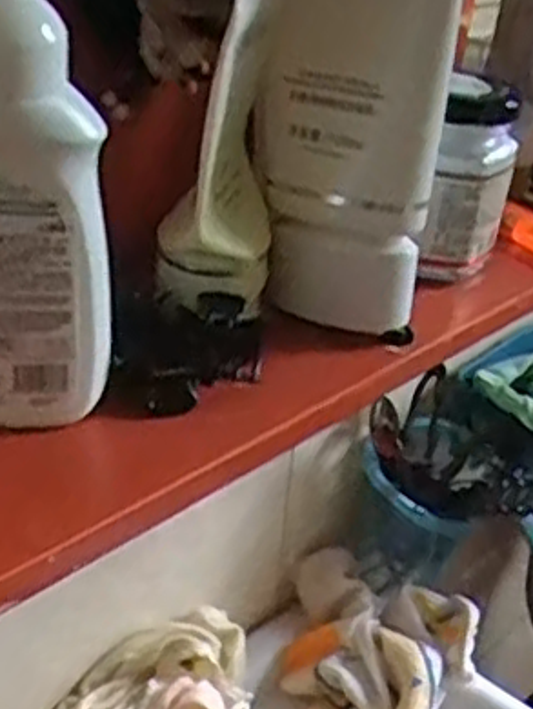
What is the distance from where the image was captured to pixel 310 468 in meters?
0.605

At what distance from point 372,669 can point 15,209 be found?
14.87 inches

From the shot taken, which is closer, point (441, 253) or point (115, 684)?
point (441, 253)

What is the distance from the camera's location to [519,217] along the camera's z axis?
44.2 centimetres

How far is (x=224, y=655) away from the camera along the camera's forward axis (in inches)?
20.56

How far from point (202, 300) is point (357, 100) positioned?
0.078 metres

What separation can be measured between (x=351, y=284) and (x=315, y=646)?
0.295 metres

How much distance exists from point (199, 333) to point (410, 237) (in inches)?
3.09

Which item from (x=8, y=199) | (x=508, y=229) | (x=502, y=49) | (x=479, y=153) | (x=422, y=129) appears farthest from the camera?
(x=502, y=49)

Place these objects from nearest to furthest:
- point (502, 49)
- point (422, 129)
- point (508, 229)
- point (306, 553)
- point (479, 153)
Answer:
1. point (422, 129)
2. point (479, 153)
3. point (508, 229)
4. point (502, 49)
5. point (306, 553)

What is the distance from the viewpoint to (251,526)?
1.969ft

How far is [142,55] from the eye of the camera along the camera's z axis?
1.065 feet

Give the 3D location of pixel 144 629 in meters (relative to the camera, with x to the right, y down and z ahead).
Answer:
(-0.060, 0.136, 0.505)

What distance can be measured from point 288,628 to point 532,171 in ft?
0.944

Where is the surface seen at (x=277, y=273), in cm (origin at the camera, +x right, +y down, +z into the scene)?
(0.4, -2.7, 36.0)

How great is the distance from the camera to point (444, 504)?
57.6cm

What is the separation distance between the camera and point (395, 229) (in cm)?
34.3

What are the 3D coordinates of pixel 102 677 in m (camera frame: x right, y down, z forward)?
(-0.078, 0.153, 0.484)

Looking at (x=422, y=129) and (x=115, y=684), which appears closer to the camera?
(x=422, y=129)

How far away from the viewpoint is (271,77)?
34.1 cm

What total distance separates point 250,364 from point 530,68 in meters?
0.228

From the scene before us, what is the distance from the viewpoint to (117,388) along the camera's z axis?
0.305 meters

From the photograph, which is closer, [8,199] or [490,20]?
[8,199]
